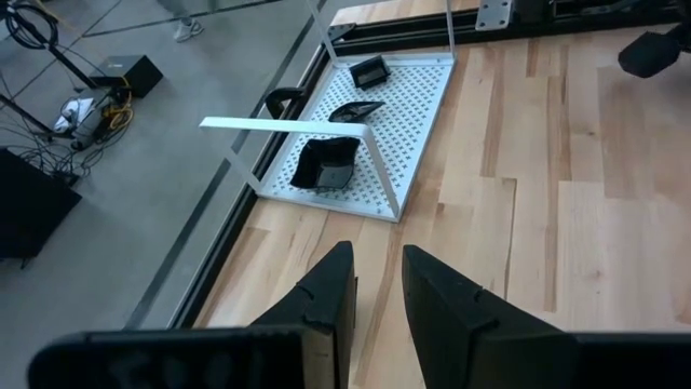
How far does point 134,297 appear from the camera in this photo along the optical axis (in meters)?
1.681

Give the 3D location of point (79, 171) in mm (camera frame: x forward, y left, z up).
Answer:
(2538, 1975, 193)

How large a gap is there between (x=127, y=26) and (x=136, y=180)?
2649 millimetres

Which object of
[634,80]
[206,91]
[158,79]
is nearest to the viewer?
[634,80]

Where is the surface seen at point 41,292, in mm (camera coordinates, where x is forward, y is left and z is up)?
(1920, 1705, -526)

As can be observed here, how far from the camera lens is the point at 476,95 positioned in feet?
1.691

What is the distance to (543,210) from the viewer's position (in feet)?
1.265

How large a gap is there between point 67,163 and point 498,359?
3.282m

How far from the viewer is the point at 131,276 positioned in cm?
177.0

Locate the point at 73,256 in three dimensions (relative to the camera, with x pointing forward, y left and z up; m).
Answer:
(2.012, 1.598, -0.344)

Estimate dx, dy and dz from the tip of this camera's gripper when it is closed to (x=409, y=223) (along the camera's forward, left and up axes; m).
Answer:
(0.321, -0.065, -0.012)

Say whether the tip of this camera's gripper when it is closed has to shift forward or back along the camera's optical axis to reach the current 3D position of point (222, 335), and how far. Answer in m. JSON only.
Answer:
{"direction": "back", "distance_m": 0.074}

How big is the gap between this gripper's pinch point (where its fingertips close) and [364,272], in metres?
0.312

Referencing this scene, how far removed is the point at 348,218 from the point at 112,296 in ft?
5.884

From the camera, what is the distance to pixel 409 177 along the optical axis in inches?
18.26

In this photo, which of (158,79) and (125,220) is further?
(158,79)

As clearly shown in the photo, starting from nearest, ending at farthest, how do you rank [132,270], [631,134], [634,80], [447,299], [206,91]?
1. [447,299]
2. [631,134]
3. [634,80]
4. [132,270]
5. [206,91]

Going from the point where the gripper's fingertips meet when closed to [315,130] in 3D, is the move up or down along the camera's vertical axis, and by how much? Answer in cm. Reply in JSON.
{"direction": "up", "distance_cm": 8.5}

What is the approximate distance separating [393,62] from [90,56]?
13.718 feet

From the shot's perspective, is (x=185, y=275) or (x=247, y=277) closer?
(x=247, y=277)

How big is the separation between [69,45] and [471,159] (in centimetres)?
465.4

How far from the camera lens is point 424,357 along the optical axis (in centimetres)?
8.3

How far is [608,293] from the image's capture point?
1.055ft

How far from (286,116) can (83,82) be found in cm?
341.7

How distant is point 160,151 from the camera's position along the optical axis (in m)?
2.348

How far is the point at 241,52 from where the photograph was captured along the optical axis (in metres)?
2.802

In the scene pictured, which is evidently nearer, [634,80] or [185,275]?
[634,80]
